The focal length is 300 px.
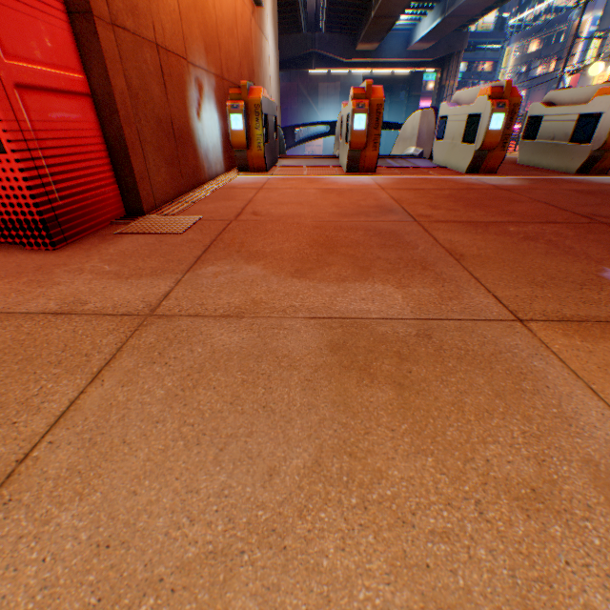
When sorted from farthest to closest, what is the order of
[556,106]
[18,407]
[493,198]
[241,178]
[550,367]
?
[556,106]
[241,178]
[493,198]
[550,367]
[18,407]

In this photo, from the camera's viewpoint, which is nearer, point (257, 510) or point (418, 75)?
point (257, 510)

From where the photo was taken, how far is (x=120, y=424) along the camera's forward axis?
2.66ft

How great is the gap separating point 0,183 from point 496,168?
592 centimetres

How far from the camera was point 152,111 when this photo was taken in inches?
108

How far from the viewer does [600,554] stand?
0.56 m

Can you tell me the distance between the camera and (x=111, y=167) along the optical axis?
244 centimetres

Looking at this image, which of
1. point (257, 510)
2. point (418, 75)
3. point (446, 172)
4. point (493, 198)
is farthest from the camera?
point (418, 75)

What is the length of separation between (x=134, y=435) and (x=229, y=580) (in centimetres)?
42

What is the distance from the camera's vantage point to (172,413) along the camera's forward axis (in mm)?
841

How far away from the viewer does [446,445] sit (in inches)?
29.7

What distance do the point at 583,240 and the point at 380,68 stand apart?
4229cm

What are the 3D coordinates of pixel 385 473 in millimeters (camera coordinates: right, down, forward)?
(184, 384, 695)

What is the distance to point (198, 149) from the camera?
3.83m

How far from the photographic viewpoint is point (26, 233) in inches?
74.8

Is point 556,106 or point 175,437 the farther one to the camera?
point 556,106

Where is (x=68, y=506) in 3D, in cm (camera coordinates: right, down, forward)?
(-49, 42, 64)

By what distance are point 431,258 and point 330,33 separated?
42463 millimetres

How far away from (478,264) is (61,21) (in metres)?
3.01

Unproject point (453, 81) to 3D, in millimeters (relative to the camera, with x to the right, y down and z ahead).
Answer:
(16522, -24916, 34000)

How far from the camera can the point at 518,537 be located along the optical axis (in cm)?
59

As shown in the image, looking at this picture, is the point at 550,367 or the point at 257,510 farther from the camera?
the point at 550,367

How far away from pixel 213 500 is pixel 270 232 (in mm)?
1896
